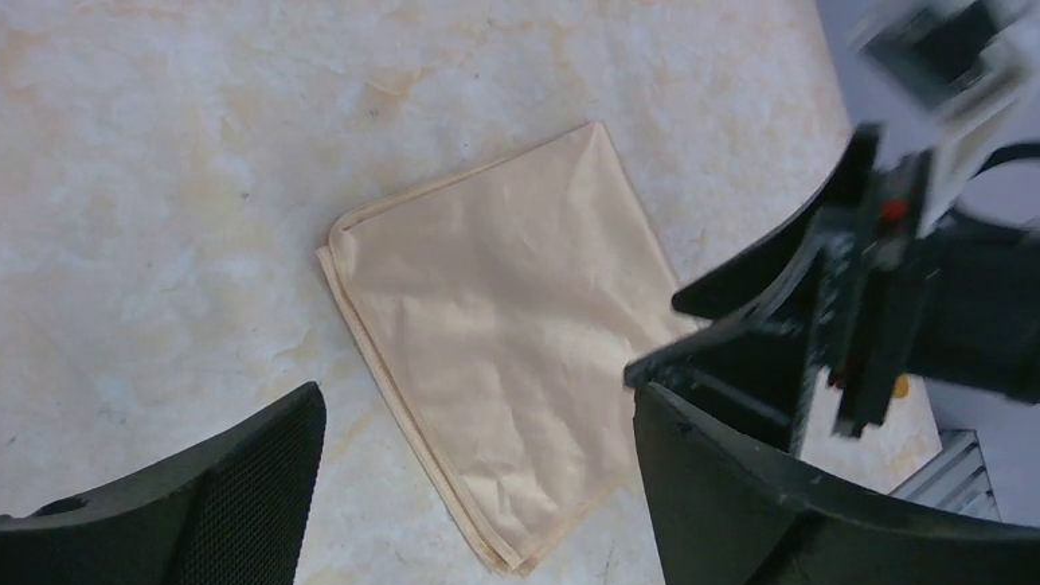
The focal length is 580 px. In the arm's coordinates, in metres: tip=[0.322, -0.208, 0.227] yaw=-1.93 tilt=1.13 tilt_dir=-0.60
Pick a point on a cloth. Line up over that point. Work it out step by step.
Cloth: at (500, 272)
Spot straight below the gripper: (310, 421)
Gap right in the image ≈ 0.122 m
Gap up in the image ≈ 0.105 m
Image right, in the arm's axes = (cos(yaw), sin(yaw)) = (cos(-1.93), sin(-1.93)) = (-0.352, -0.936)
Image up, in the arm's axes = (-sin(yaw), cos(yaw)) = (0.936, -0.352)
Move = gap right × image right + gap up × image up = 0.122 × (-0.352, -0.936) + 0.105 × (0.936, -0.352) = (0.055, -0.151) m
Target = tip + move = (0.322, -0.208) + (0.055, -0.151) = (0.377, -0.359) m
Distance to move = √(0.055² + (-0.151)²) = 0.161 m
Lined up to begin with (within 0.02 m)? 0.161 ≥ 0.02, so no
